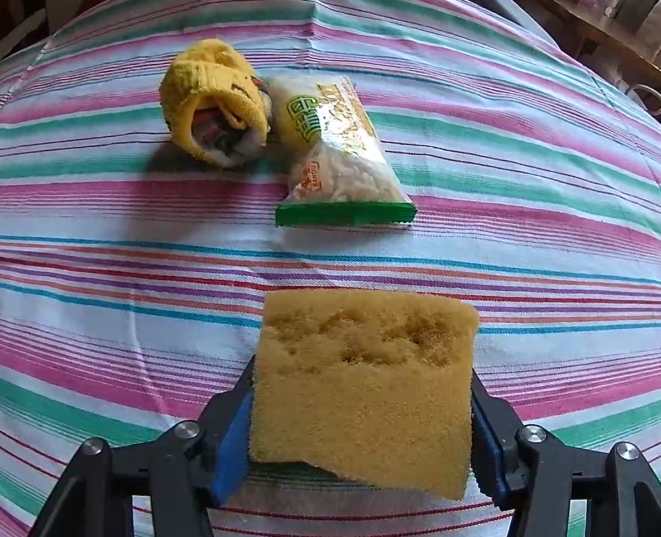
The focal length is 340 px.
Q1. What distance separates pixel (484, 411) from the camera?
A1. 0.081 m.

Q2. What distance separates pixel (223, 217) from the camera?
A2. 0.151 m.

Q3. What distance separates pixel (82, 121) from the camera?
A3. 0.181 m.

